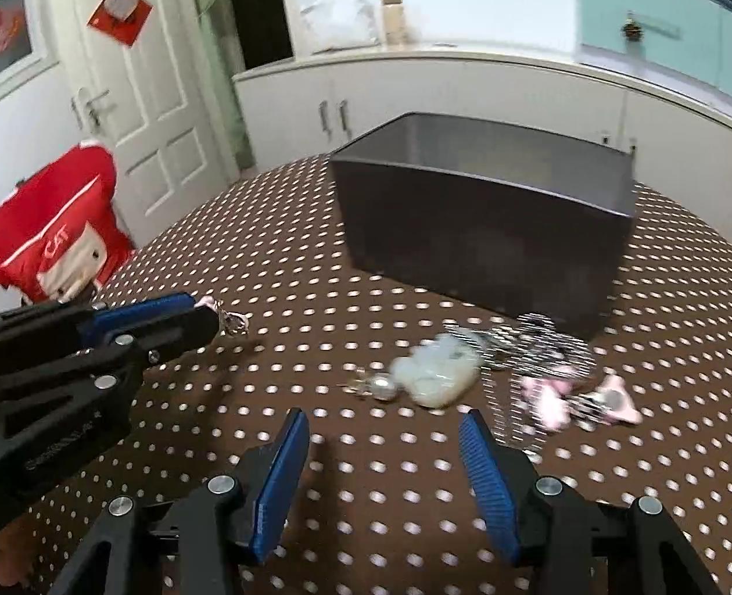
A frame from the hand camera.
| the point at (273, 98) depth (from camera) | 0.990 metres |
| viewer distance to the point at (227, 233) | 0.266 metres |
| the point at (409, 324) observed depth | 0.170 metres |
